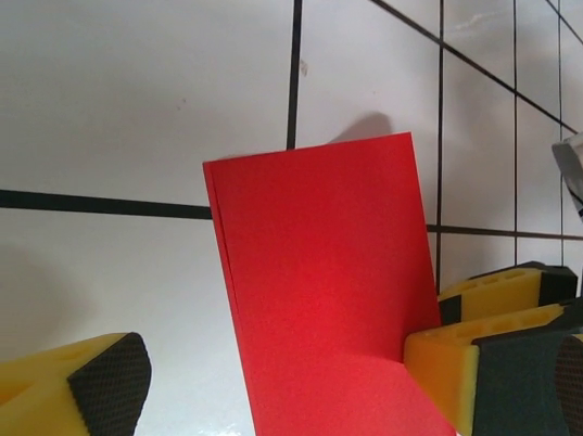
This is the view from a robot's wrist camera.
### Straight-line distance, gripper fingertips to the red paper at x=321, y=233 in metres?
0.069

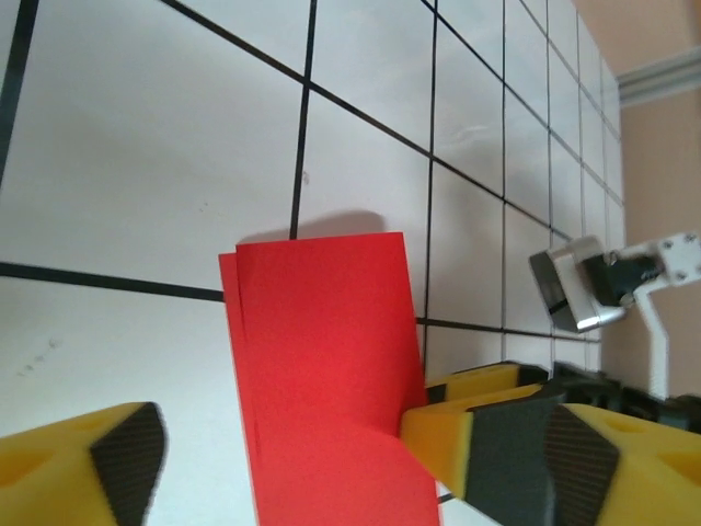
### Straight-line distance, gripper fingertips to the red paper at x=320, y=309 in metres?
0.093

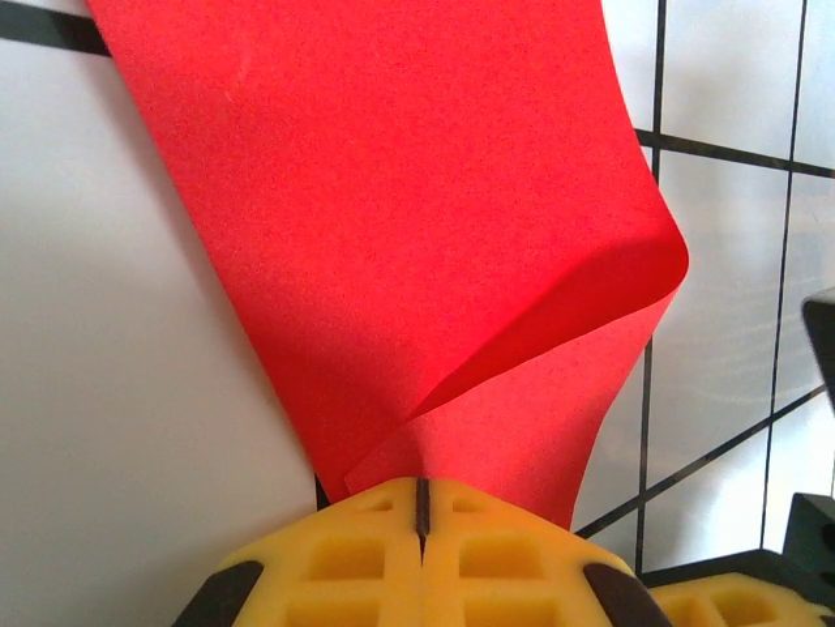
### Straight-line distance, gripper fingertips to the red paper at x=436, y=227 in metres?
0.050

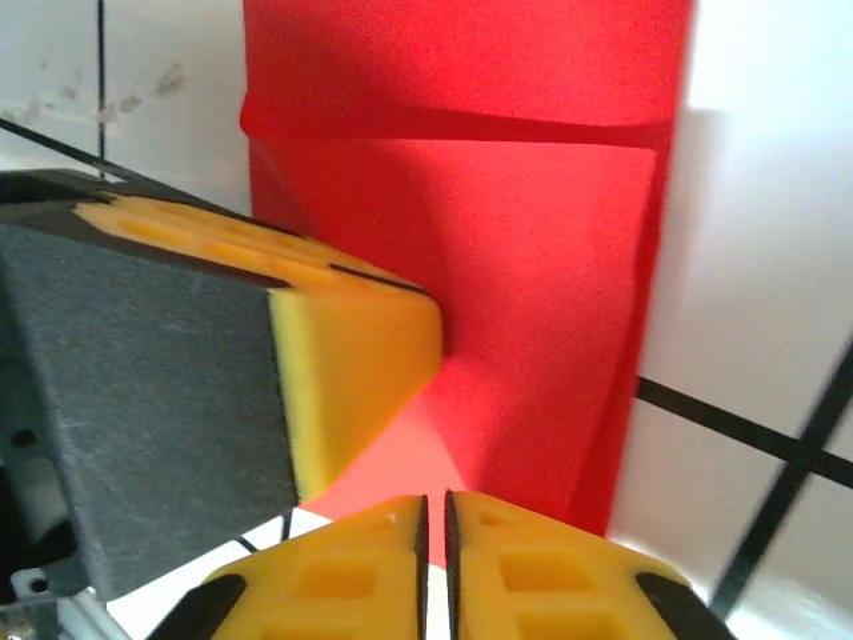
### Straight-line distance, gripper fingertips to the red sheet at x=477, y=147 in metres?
0.068

